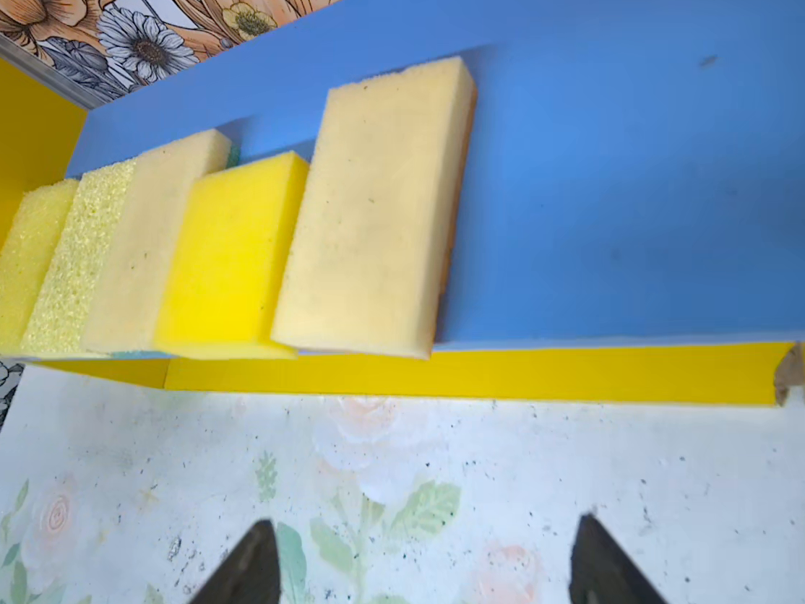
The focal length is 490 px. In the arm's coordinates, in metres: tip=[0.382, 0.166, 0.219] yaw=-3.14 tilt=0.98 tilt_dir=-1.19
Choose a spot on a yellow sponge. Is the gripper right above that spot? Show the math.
Yellow sponge: pixel (11, 291)
Spot straight below the gripper: (604, 513)
Offset right in the image ≈ -0.338 m
Offset up in the image ≈ 0.129 m
Image right, in the arm's axes = (cos(yaw), sin(yaw)) = (cos(-3.14), sin(-3.14)) = (-1.000, -0.002)
Image up, in the arm's axes = (-sin(yaw), cos(yaw)) = (0.002, -1.000)
Move = offset right × image right + offset up × image up = -0.338 × (-1.000, -0.002) + 0.129 × (0.002, -1.000) = (0.338, -0.128) m
Goal = tip + move = (0.382, 0.166) + (0.338, -0.128) = (0.720, 0.038) m
Length of the move = √(0.338² + (-0.128)²) = 0.361 m
Lined up (within 0.02 m)? 0.361 ≥ 0.02, so no
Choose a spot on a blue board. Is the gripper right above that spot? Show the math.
Blue board: pixel (665, 198)
Spot straight below the gripper: (604, 513)
Offset right in the image ≈ 0.057 m
Offset up in the image ≈ 0.092 m
Image right, in the arm's axes = (cos(yaw), sin(yaw)) = (cos(-3.14), sin(-3.14)) = (-1.000, -0.002)
Image up, in the arm's axes = (-sin(yaw), cos(yaw)) = (0.002, -1.000)
Move = offset right × image right + offset up × image up = 0.057 × (-1.000, -0.002) + 0.092 × (0.002, -1.000) = (-0.057, -0.092) m
Goal = tip + move = (0.382, 0.166) + (-0.057, -0.092) = (0.325, 0.074) m
Length of the move = √((-0.057)² + (-0.092)²) = 0.108 m
Lined up (within 0.02 m)? 0.108 ≥ 0.02, so no
